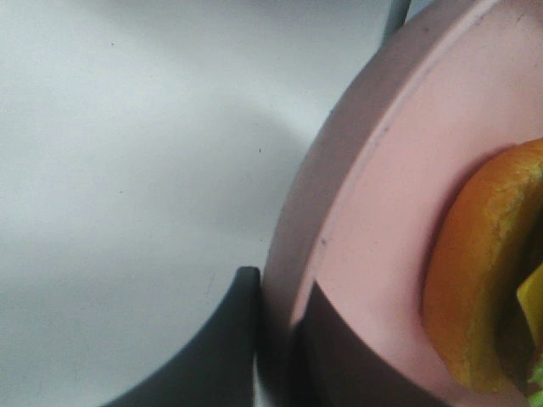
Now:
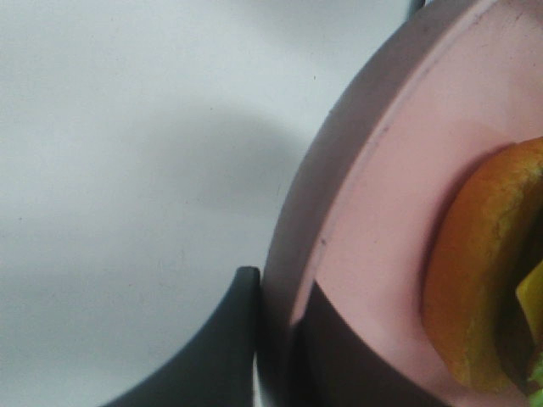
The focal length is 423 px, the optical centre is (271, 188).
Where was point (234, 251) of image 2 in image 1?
[154, 362]
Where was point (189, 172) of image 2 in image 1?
[93, 273]
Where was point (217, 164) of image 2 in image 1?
[133, 260]
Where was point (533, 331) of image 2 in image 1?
moved
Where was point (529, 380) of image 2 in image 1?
moved
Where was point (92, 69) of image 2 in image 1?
out of view
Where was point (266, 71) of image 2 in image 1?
[203, 149]
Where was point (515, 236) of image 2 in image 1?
moved
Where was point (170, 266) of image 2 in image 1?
[62, 391]
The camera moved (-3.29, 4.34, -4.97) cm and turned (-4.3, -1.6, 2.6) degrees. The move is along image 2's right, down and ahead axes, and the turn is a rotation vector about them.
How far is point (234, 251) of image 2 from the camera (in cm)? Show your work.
Same point in image 1: (154, 362)
Lens distortion: small
Without the rotation = (154, 362) rotated by (4.3, 1.6, -2.6) degrees = (177, 330)
Shift in y = 330 − 251 = 79 px
Pixels from centre = 330 − 188 = 142 px
Depth = (focal length × move down − pixels from centre × move ahead) / shift = (423 × 4.34 − 142 × (-4.97)) / 79 = (1835.82 − (-705.74)) / 79 = 2541.56 / 79 = 32.2 cm
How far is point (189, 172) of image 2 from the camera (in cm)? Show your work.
Same point in image 1: (93, 273)
Lens distortion: small
Without the rotation = (93, 273) rotated by (4.3, 1.6, -2.6) degrees = (112, 247)
Shift in x = 112 − 189 = -77 px
Pixels from centre = 112 − 271 = -159 px
Depth = (focal length × move right − pixels from centre × move ahead) / shift = (423 × (-3.29) − (-159) × (-4.97)) / (-77) = (-1391.67 − 790.23) / (-77) = -2181.9 / (-77) = 28.3 cm
